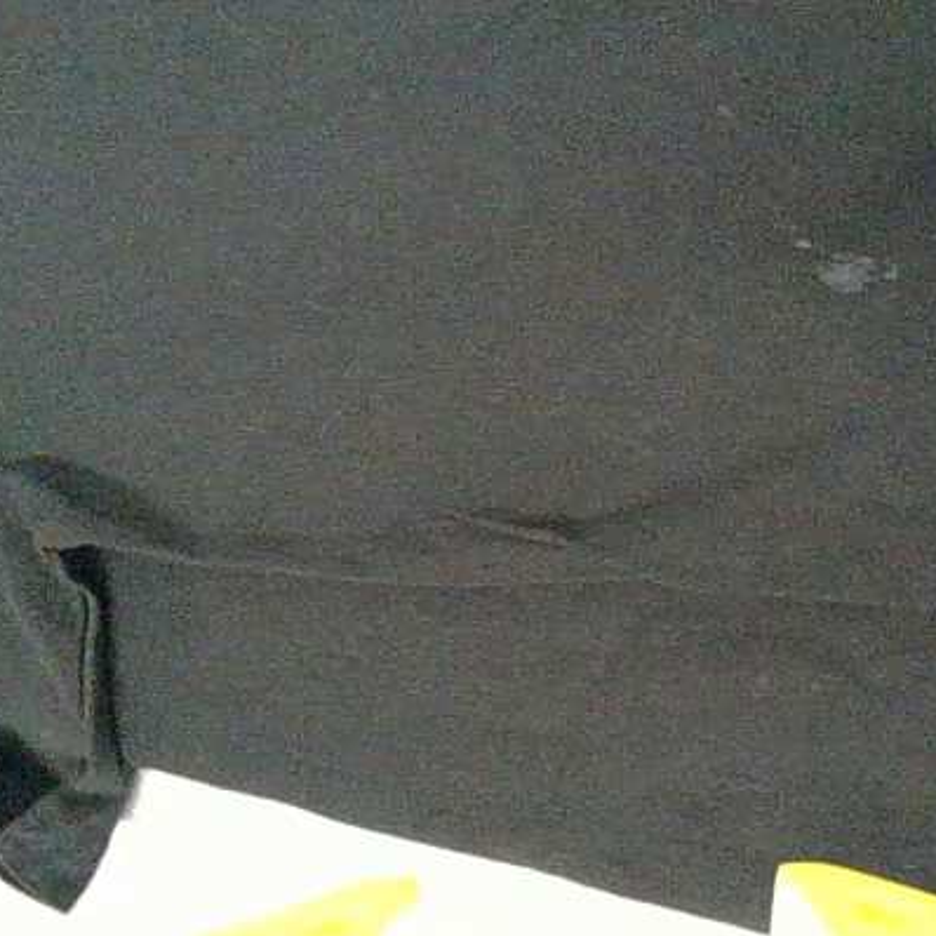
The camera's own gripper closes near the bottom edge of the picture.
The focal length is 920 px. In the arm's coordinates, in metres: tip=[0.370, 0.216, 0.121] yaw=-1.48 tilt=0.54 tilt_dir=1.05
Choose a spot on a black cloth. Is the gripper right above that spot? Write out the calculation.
Black cloth: pixel (645, 452)
Where the gripper would land: (820, 673)
Offset right in the image ≈ -0.037 m
Offset up in the image ≈ 0.045 m
Image right, in the arm's axes = (cos(yaw), sin(yaw)) = (cos(-1.48), sin(-1.48)) = (0.091, -0.996)
Image up, in the arm's axes = (-sin(yaw), cos(yaw)) = (0.996, 0.091)
Move = offset right * image right + offset up * image up = -0.037 * (0.091, -0.996) + 0.045 * (0.996, 0.091) = (0.041, 0.041) m
Target = tip + move = (0.370, 0.216) + (0.041, 0.041) = (0.411, 0.257) m
Length of the move = sqrt(0.041^2 + 0.041^2) = 0.058 m
Lined up (within 0.02 m)? 0.058 >= 0.02, so no
